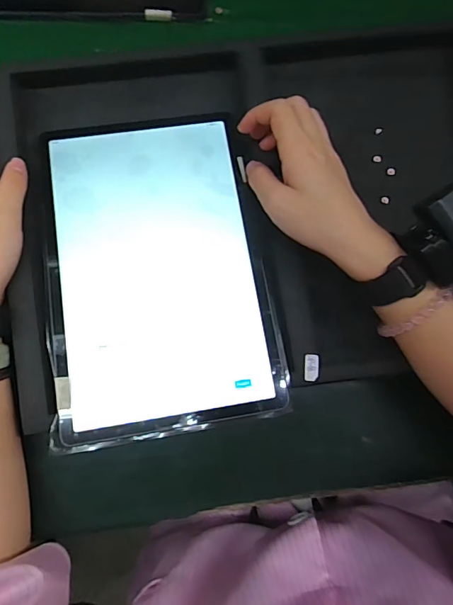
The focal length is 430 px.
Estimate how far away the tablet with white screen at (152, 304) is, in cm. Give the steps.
Endpoints: (169, 120), (169, 435)
Physical size ≈ 24.8 cm
Size in the image = 435 - 120 = 315 px
Distance = focal length * physical size / size in the image = 430 * 24.8 / 315 = 33.9 cm
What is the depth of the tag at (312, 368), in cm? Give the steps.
Endpoints: (311, 354), (311, 382)
Physical size ≈ 2.2 cm
Size in the image = 382 - 354 = 28 px
Distance = focal length * physical size / size in the image = 430 * 2.2 / 28 = 33.8 cm
